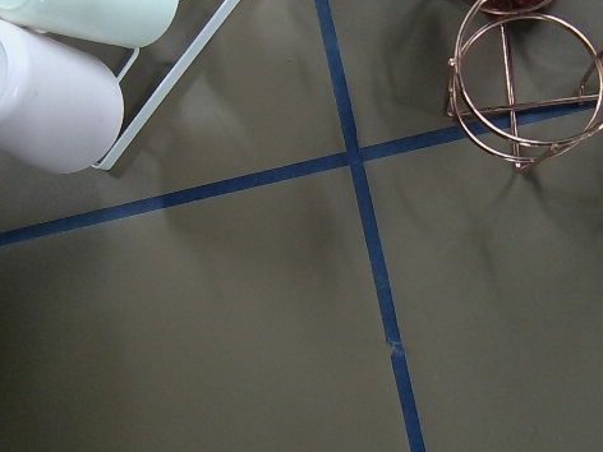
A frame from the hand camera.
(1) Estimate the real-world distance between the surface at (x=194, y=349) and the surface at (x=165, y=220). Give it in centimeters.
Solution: 9.6 cm
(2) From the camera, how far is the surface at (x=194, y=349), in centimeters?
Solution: 43.4 cm
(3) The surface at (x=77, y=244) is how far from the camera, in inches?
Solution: 17.9 in
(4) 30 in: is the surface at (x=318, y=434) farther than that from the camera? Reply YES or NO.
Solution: NO
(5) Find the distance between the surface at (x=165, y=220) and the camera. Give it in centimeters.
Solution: 44.1 cm
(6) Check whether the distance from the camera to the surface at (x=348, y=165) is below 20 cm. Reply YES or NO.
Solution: NO
